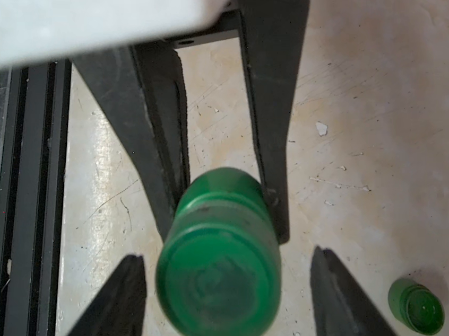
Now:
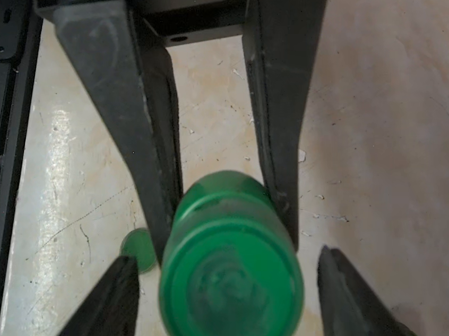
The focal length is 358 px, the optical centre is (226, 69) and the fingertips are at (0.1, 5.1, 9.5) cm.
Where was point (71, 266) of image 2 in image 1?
[115, 233]
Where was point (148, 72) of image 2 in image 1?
[151, 80]
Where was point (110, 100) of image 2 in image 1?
[116, 109]
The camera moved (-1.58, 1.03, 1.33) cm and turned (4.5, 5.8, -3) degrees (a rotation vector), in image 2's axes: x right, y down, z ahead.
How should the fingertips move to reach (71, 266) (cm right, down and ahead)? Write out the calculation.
In image 1: (115, 233)
Lens distortion: small, but non-square pixels can throw off triangulation
Depth by eye ≈ 30.0 cm
Right of the camera ≈ -13.0 cm
Down from the camera ≈ 15.5 cm
From the fingertips = (right, down, depth) - fingertips = (-13.0, 15.5, 30.0) - (0.1, 5.1, 9.5) = (-13.1, 10.4, 20.5) cm
Between the fingers? no
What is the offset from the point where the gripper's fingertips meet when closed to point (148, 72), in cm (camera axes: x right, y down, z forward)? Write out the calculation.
In image 1: (151, 80)
Lens distortion: small
With the camera's turn undone = (151, 80) rotated by (-4.5, -5.8, 3) degrees = (110, 104)
Shift in x = 110 - 148 = -38 px
Pixels from centre = 110 - 226 = -116 px
Depth = (focal length * move right - pixels from centre * move ahead) / shift = (358 * (-1.58) - (-116) * 1.33) / (-38) = (-565.64 - (-154.28)) / (-38) = -411.36 / (-38) = 10.8 cm
Right of the camera = (x - centre x) * depth / focal length = (148 - 226) * 10.8 / 358 = -2.4 cm
Down from the camera = (y - centre y) * depth / focal length = (72 - 69) * 10.8 / 358 = 0.1 cm
From the fingertips = (right, down, depth) - fingertips = (-2.4, 0.1, 10.8) - (0.1, 5.1, 9.5) = (-2.5, -5.0, 1.3) cm
Between the fingers? no
